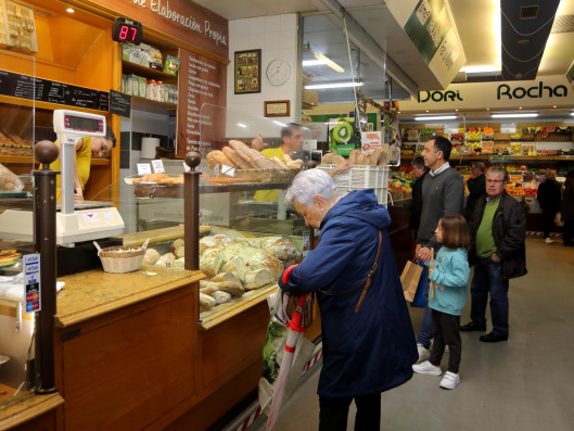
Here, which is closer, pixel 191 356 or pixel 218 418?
pixel 191 356

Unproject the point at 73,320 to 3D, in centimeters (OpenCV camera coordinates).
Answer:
(-76, 37, 173)

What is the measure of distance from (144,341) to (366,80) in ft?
24.1

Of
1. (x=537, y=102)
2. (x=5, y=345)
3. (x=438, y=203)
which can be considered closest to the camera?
(x=5, y=345)

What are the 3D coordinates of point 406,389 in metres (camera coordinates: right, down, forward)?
(0.93, 1.33, 3.80)

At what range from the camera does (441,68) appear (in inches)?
366

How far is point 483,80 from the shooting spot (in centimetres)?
1321

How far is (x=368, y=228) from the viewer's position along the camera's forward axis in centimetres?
227

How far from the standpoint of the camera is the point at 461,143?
14.4 meters

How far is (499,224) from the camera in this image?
4.70 metres

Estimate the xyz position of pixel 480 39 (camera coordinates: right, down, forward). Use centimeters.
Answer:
(418, -381, 998)

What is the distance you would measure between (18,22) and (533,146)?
46.1ft

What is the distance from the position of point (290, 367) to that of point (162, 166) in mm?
1463

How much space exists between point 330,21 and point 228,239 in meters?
3.72

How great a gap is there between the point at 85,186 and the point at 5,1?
5.77 ft

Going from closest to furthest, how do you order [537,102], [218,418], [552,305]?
[218,418] → [552,305] → [537,102]

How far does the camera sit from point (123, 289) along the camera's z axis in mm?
2110

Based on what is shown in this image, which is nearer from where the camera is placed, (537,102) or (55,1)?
(55,1)

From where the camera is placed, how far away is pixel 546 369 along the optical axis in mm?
4202

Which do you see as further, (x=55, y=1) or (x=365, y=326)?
(x=55, y=1)

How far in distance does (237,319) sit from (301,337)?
534 millimetres

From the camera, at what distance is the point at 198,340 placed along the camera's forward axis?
2.52 meters

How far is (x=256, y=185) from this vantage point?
3.48 metres
